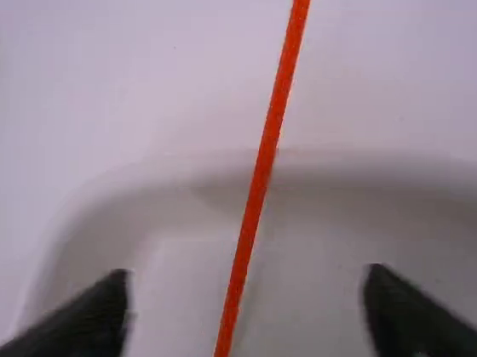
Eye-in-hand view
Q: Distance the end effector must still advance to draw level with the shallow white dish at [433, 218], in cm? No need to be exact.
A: 4 cm
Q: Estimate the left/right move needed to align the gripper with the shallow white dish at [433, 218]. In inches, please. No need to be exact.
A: Right 3 in
